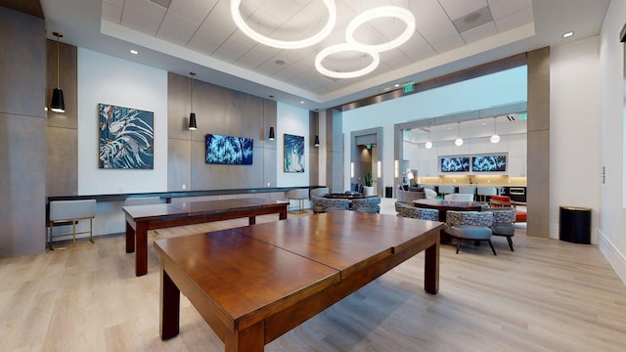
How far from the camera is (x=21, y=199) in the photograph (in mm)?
3643

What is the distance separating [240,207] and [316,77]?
14.4ft

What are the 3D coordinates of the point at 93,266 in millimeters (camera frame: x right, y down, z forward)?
(-2972, 1224, 3268)

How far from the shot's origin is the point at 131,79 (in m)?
5.18

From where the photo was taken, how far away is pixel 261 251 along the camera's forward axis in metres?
1.59

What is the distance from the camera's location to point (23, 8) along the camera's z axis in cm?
353

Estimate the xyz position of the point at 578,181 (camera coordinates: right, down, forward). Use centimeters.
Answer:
(491, 10, 446)

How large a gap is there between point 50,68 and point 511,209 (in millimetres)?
8432

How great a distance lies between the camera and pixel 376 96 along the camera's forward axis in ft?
23.9

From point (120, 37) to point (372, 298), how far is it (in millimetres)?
5755

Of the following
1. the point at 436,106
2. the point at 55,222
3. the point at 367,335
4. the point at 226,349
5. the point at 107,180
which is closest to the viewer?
the point at 226,349

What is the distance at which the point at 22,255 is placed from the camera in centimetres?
362

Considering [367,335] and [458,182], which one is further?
[458,182]

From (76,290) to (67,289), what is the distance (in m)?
0.11

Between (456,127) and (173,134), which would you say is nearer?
(173,134)

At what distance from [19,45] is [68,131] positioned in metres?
1.44

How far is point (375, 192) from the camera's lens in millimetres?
13219

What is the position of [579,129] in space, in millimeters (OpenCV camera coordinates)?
(4907, -855, 4445)

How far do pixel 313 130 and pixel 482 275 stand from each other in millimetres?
7056

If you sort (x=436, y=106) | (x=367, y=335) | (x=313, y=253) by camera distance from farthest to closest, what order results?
(x=436, y=106) → (x=367, y=335) → (x=313, y=253)

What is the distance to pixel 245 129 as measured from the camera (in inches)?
280

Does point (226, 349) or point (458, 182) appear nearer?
point (226, 349)

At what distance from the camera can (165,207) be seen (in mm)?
3676
